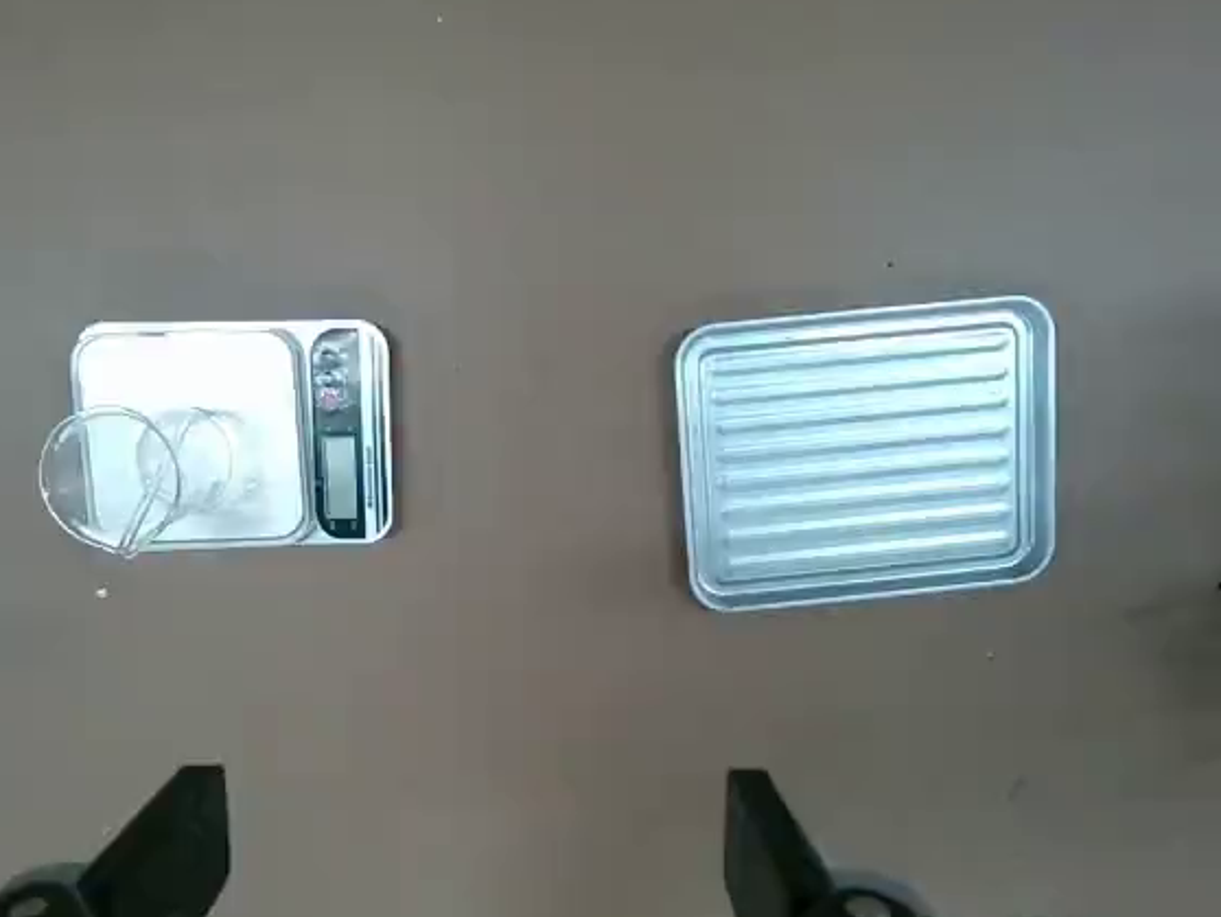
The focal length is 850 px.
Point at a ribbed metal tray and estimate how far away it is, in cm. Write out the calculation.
Pixel: (865, 449)
Edges: (682, 470), (1053, 438)
Apparent size = sqrt((1053 - 682)**2 + (470 - 438)**2) = 372 px
Physical size ~ 25.7 cm
Distance = focal length * physical size / apparent size = 850 * 25.7 / 372 = 58.7 cm
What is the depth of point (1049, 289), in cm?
57.4
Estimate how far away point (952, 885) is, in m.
0.64
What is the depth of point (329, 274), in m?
0.57
